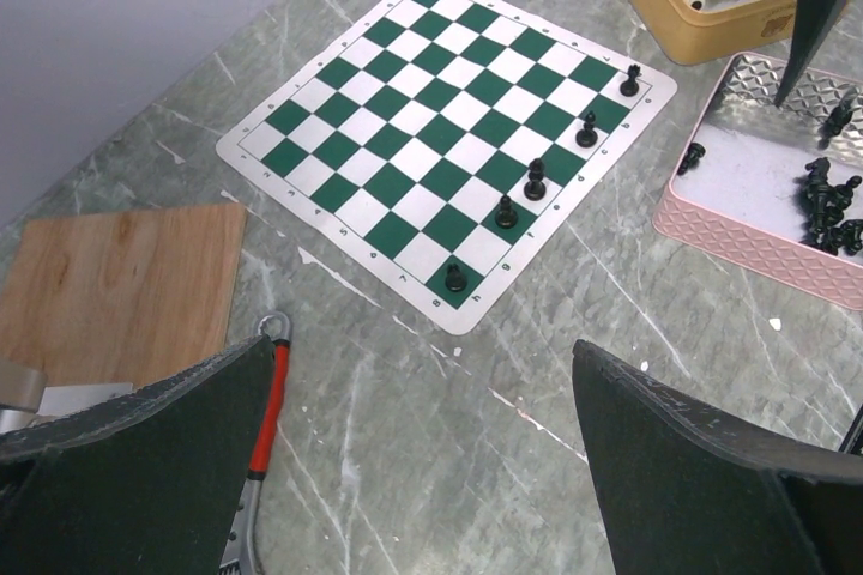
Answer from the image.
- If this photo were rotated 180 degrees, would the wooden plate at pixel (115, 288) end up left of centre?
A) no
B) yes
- A) no
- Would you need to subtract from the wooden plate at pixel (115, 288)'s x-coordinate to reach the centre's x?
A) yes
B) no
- B) no
